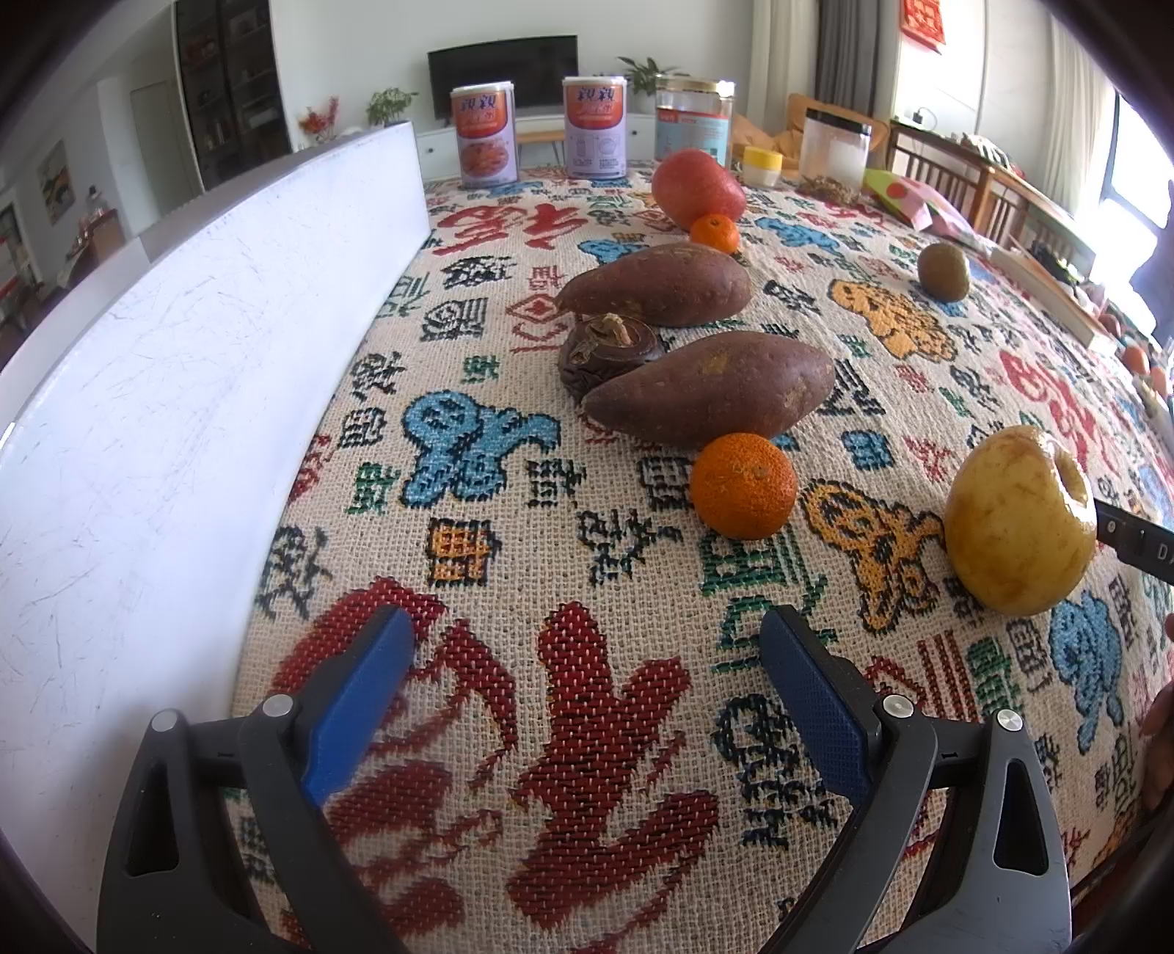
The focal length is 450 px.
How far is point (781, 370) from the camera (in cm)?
13.0
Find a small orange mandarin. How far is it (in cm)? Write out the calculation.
Position in the image: (743, 485)
Edge pixels: (744, 433), (744, 539)
Size in pixels = 539 − 433 = 106 px
Physical size ≈ 3.0 cm
Distance from the camera = focal length × physical size ÷ size in pixels = 450 × 3.0 ÷ 106 = 12.7 cm
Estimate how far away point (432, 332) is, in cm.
20.8
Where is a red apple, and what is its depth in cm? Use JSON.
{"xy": [690, 187], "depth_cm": 24.8}
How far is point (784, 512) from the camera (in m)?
0.120
